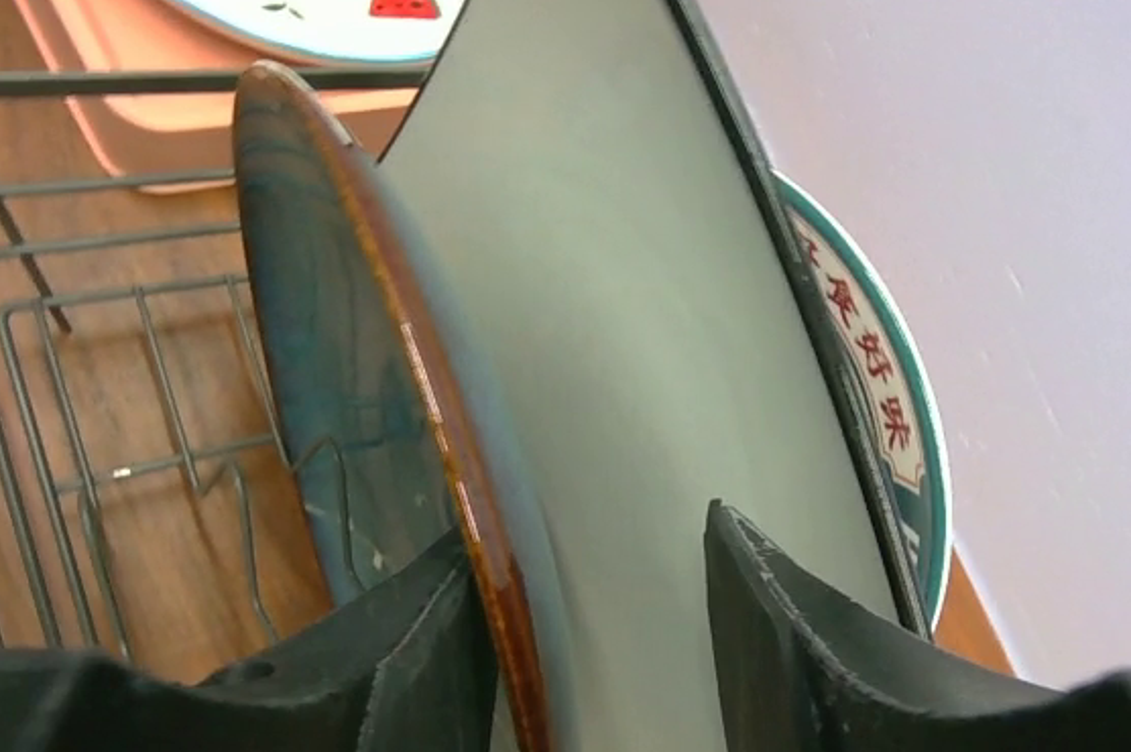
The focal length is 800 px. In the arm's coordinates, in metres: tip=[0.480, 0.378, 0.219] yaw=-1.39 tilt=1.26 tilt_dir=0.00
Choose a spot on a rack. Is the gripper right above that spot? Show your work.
Rack: at (53, 478)
Going straight down, the gripper lands at: (368, 617)
Error right in the image ≈ -0.111 m
Error up in the image ≈ 0.041 m
Image right, in the arm's axes = (cos(yaw), sin(yaw)) = (cos(-1.39), sin(-1.39)) = (0.180, -0.984)
Image up, in the arm's axes = (-sin(yaw), cos(yaw)) = (0.984, 0.180)
Move = error right × image right + error up × image up = -0.111 × (0.180, -0.984) + 0.041 × (0.984, 0.180) = (0.020, 0.117) m
Goal = tip + move = (0.480, 0.378) + (0.020, 0.117) = (0.500, 0.495) m
Distance to move = √(0.020² + 0.117²) = 0.119 m
Lined up (within 0.02 m)? 0.119 ≥ 0.02, so no
